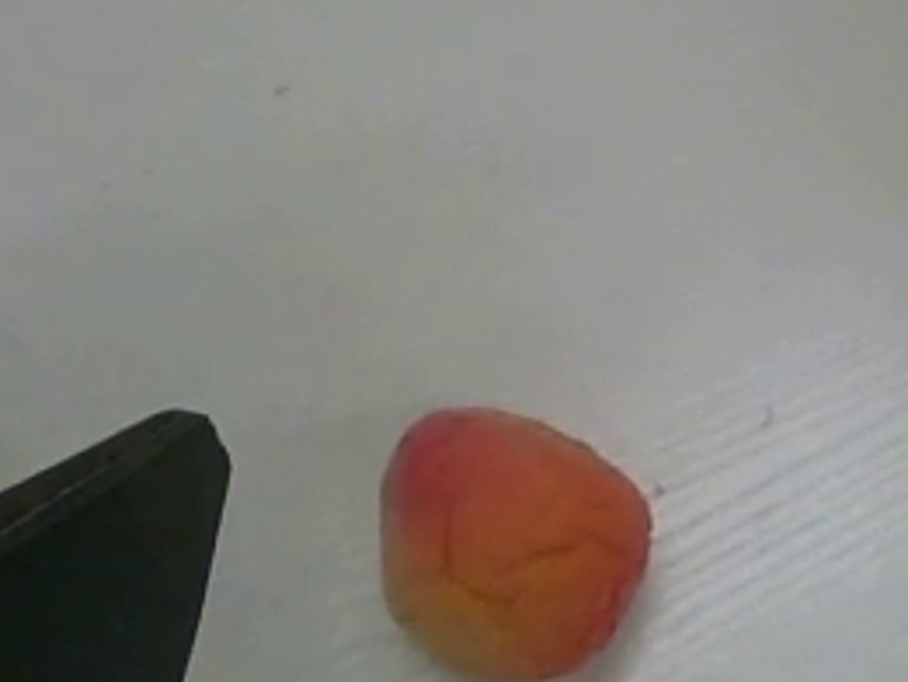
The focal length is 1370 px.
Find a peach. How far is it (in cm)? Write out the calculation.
Position in the image: (520, 534)
Edges: (383, 489), (626, 610)
Apparent size = √((626 − 383)² + (610 − 489)²) = 271 px
Actual size ≈ 6.4 cm
Depth = focal length × actual size ÷ apparent size = 1370 × 6.4 ÷ 271 = 32.4 cm
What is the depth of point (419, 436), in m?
0.329
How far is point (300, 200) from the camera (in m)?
0.417
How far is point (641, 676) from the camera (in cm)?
35.9
